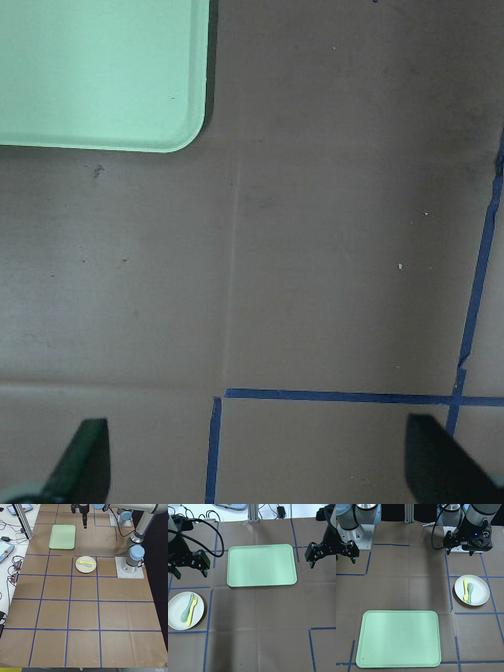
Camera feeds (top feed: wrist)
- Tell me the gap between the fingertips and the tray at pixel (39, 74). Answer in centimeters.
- 35.2cm.
